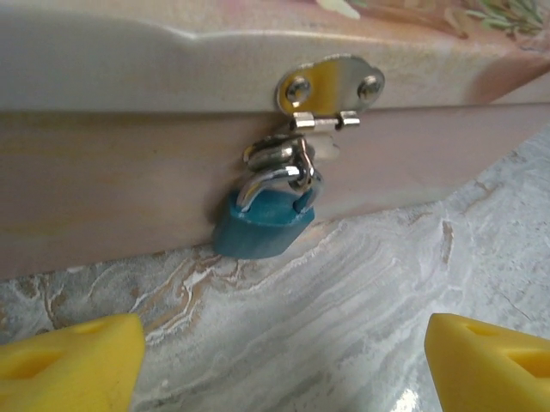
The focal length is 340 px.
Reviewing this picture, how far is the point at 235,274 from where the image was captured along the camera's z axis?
0.388ft

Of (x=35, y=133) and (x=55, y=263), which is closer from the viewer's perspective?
(x=35, y=133)

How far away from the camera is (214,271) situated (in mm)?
117

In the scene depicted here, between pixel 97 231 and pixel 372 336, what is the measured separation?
0.098 metres

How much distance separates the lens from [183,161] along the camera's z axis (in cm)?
7.4

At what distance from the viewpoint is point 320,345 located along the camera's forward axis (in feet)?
0.377

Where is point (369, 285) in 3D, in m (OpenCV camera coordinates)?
(0.036, 0.031, 0.133)

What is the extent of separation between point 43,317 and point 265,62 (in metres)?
0.094

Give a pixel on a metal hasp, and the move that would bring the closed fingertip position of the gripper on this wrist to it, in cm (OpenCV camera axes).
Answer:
(331, 86), offset (0.8, -5.7, -3.1)

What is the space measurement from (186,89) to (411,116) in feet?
0.192

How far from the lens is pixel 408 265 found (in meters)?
0.143

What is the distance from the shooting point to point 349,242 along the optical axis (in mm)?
140

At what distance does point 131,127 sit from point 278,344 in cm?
8.3

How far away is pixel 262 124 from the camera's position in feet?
0.231

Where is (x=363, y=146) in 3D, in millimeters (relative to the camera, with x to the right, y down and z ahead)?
(23, -16, 92)

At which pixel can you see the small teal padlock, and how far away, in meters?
(262, 231), 0.096 meters

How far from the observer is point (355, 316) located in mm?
124

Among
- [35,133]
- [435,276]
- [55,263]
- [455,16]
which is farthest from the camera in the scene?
[435,276]

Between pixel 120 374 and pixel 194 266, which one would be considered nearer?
pixel 120 374
